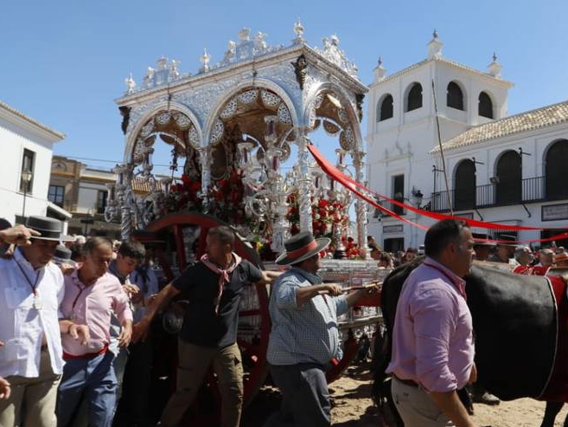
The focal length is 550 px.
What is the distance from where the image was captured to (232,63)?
701cm

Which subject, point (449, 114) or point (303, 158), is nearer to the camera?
point (303, 158)

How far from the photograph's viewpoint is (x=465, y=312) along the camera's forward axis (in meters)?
2.39

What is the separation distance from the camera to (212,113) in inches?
277

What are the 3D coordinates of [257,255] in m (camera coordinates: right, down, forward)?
(-0.21, 0.36, 4.78)

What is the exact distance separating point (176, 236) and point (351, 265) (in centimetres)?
180

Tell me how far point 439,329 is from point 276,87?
483 centimetres

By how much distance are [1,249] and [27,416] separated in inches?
42.8

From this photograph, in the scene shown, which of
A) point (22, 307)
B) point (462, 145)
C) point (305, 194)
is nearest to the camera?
point (22, 307)

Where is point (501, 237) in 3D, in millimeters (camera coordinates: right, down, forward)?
(7987, 871, 19435)

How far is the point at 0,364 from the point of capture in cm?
326

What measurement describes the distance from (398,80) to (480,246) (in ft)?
64.9

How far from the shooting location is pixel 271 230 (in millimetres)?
6382

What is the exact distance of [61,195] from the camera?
105ft

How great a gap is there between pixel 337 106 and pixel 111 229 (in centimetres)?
2065

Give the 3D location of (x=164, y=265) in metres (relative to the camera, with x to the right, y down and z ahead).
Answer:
(-1.28, 0.56, 6.20)

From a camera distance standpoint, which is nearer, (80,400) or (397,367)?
(397,367)

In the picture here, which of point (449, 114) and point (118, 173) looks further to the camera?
point (449, 114)

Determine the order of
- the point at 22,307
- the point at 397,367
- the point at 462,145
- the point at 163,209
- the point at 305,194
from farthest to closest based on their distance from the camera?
the point at 462,145 > the point at 163,209 > the point at 305,194 > the point at 22,307 > the point at 397,367

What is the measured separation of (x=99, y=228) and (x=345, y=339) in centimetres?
2268

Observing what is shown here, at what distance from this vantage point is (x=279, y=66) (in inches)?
262

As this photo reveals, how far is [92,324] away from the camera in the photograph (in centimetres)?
392

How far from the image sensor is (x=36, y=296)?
11.2ft
